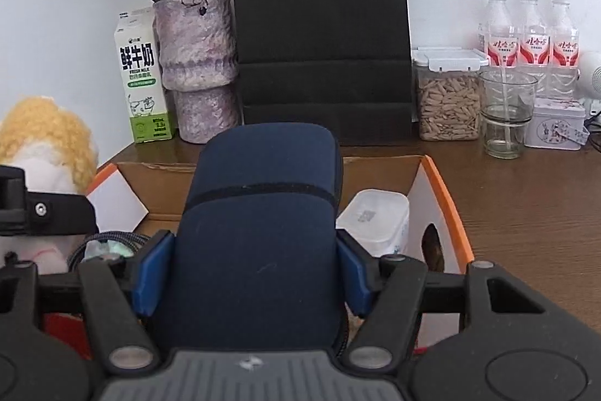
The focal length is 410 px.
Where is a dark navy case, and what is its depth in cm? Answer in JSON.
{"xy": [256, 228], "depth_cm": 12.7}
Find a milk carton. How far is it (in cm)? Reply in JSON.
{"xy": [142, 80], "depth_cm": 67.3}
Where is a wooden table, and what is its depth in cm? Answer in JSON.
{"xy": [553, 239], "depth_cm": 30.5}
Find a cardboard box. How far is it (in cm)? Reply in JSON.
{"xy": [443, 211], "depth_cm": 27.5}
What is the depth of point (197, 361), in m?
0.06
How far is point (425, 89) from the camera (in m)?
0.54
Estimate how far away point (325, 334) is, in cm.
10.2
